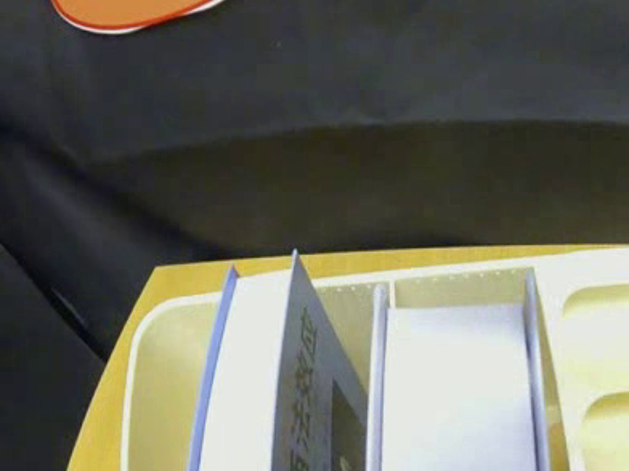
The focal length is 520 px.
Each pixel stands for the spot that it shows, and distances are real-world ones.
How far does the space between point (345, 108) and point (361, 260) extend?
0.682ft

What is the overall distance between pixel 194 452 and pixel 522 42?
40.9cm

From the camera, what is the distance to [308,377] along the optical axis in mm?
205

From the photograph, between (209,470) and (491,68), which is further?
(491,68)

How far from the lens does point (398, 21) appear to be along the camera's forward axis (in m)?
0.402

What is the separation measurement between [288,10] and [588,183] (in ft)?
1.101

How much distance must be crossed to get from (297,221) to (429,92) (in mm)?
222

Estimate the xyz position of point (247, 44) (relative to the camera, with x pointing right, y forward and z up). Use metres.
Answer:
(-0.071, 0.440, 0.201)

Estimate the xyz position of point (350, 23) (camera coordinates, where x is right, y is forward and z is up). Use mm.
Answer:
(17, 412, 212)

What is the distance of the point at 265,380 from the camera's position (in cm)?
18.0

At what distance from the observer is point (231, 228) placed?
1.974 ft

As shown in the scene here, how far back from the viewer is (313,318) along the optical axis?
0.228m

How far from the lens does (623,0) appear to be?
327 millimetres

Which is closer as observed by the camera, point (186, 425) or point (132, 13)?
point (186, 425)

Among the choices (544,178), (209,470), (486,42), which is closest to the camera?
(209,470)

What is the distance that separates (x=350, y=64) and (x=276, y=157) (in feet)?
0.431

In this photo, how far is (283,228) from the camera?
0.585 m

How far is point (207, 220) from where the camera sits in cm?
59.9

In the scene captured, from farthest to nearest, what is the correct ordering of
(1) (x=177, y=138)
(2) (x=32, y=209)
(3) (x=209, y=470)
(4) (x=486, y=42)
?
(2) (x=32, y=209), (1) (x=177, y=138), (4) (x=486, y=42), (3) (x=209, y=470)

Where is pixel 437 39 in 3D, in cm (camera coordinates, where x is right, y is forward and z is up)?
(9.1, 40.2, 19.6)

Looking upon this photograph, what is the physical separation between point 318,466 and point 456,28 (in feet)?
1.271

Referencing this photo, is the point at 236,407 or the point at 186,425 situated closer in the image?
the point at 236,407

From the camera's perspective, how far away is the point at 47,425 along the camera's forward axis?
0.700m
